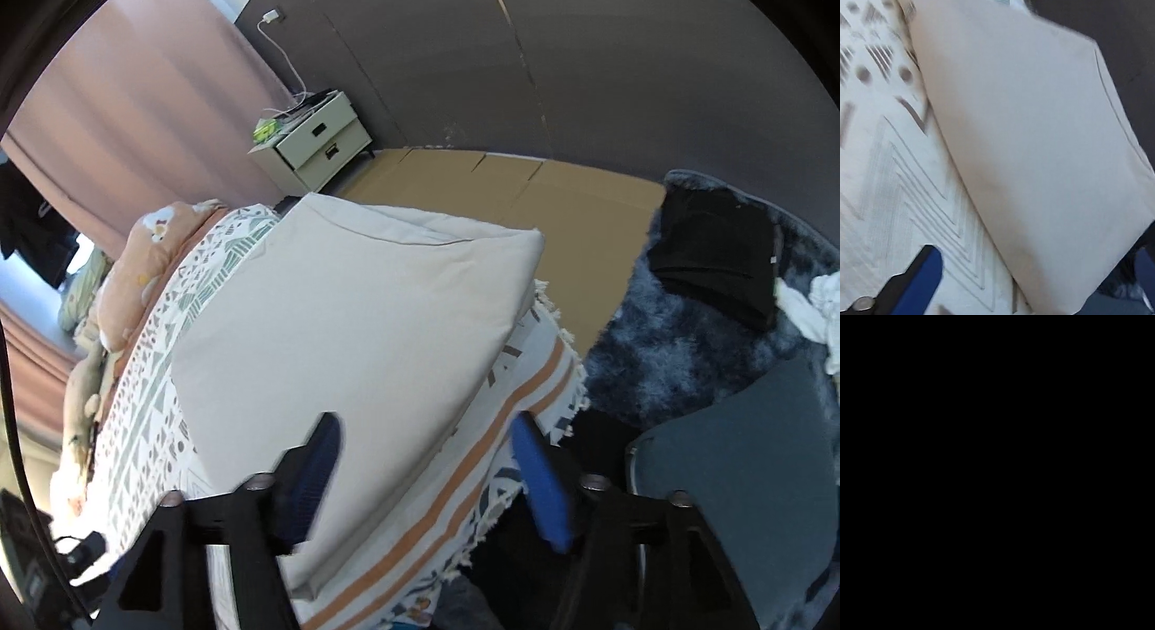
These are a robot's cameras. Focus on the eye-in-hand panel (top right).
What's the distance from my viewpoint to the spot at pixel (901, 117)?
(A) 14 centimetres (B) 23 centimetres
B
Is the spot at pixel (1045, 200) nearer to the camera than the spot at pixel (1087, 167), or the other way round?
(A) the spot at pixel (1045, 200) (B) the spot at pixel (1087, 167)
A
How far away does the spot at pixel (1072, 309) sit from the point where this was shot?
(A) 20 centimetres (B) 42 centimetres (C) 176 centimetres (D) 85 centimetres
A
The spot at pixel (1152, 289) — depth?
(A) 8 centimetres (B) 5 centimetres (C) 3 centimetres (D) 4 centimetres
A
So how far away from us is the spot at pixel (1072, 295) in this picture?
(A) 126 centimetres (B) 38 centimetres (C) 69 centimetres (D) 21 centimetres
D
Where along the depth axis is the spot at pixel (1126, 41), counting from the camera?
(A) 194 centimetres (B) 105 centimetres
B
Between the spot at pixel (1072, 309) and the spot at pixel (1045, 200), how far is it?
(A) 22 centimetres (B) 10 centimetres (C) 48 centimetres
B
